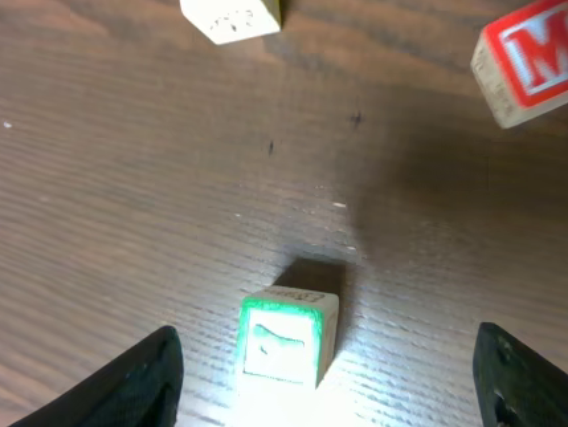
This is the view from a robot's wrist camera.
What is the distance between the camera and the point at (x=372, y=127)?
Approximately 17.0 centimeters.
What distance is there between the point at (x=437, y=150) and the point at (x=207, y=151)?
About 9.8 centimeters apart.
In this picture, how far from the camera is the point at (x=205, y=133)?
The point at (x=205, y=133) sits about 19.3 centimeters away.
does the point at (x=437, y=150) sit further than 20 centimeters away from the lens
No
